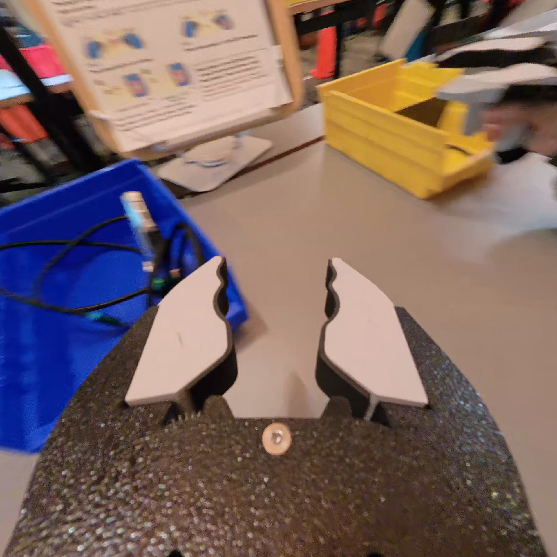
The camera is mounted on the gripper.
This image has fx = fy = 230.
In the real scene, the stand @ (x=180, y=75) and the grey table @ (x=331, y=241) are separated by 0.332 m, point to point.
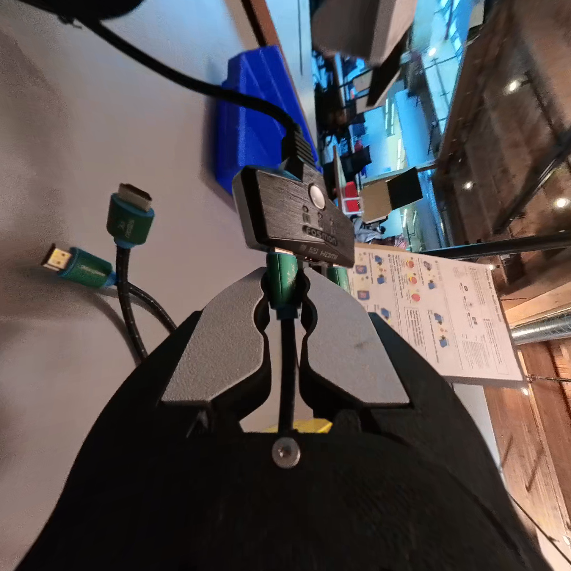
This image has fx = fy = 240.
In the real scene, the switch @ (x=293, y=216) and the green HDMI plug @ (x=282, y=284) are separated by 0.037 m, point to point.
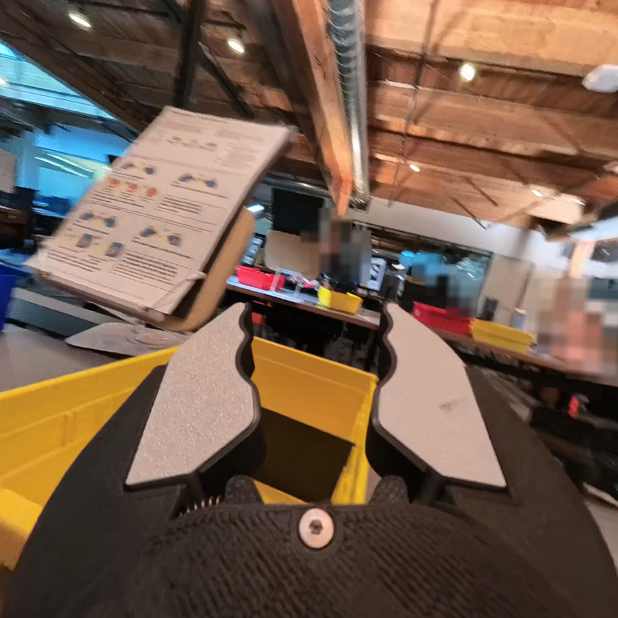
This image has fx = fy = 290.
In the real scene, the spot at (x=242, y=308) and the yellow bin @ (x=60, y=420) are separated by 0.182 m, point to point.
